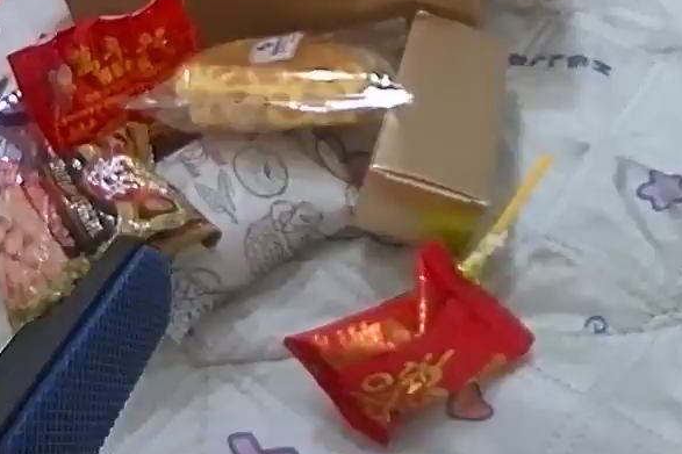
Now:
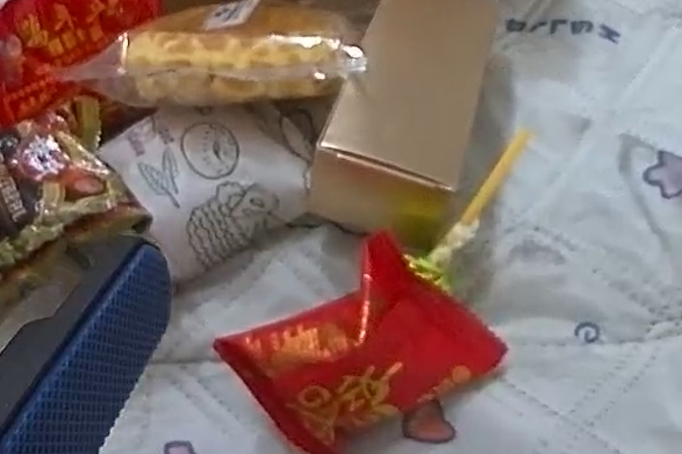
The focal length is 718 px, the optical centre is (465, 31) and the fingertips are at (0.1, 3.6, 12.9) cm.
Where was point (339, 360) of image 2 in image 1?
[402, 350]
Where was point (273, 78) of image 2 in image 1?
[322, 108]
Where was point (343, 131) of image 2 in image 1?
[389, 155]
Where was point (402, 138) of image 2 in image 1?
[434, 160]
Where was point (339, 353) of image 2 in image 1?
[402, 343]
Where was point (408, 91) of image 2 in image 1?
[437, 119]
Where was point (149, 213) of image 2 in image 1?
[217, 228]
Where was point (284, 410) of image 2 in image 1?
[347, 398]
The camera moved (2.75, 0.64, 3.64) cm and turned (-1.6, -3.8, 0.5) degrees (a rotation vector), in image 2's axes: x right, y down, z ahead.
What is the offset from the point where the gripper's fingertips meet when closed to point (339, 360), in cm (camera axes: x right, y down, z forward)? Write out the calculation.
Match in image 1: (402, 350)
Lens distortion: large, but it mostly cancels out here
Corrected for the turn = (402, 350) rotated by (1.6, 3.8, -0.5) degrees = (453, 326)
Parallax in x = 453 - 339 = 114 px
Pixels from centre = 453 - 465 = -12 px
Depth = (focal length · move right - pixels from centre · move ahead) / parallax = (718 · 2.75 - (-12) · 3.64) / 114 = (1974.5 - (-43.68)) / 114 = 2018.18 / 114 = 17.7 cm
Right of the camera ≈ -3.4 cm
Down from the camera ≈ 8.8 cm
From the fingertips = (right, down, depth) - fingertips = (-3.4, 8.8, 17.7) - (0.1, 3.6, 12.9) = (-3.5, 5.2, 4.8) cm
Between the fingers? no
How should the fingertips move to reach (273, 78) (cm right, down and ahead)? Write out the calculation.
Match in image 1: (322, 108)
Lens distortion: small
Corrected for the turn = (322, 108) rotated by (1.6, 3.8, -0.5) degrees = (372, 88)
Parallax in x = 372 - 273 = 99 px
Pixels from centre = 372 - 465 = -93 px
Depth = (focal length · move right - pixels from centre · move ahead) / parallax = (718 · 2.75 - (-93) · 3.64) / 99 = (1974.5 - (-338.52)) / 99 = 2313.02 / 99 = 23.4 cm
Right of the camera ≈ -6.4 cm
Down from the camera ≈ 1.6 cm
From the fingertips = (right, down, depth) - fingertips = (-6.4, 1.6, 23.4) - (0.1, 3.6, 12.9) = (-6.5, -2.0, 10.5) cm
Between the fingers? no
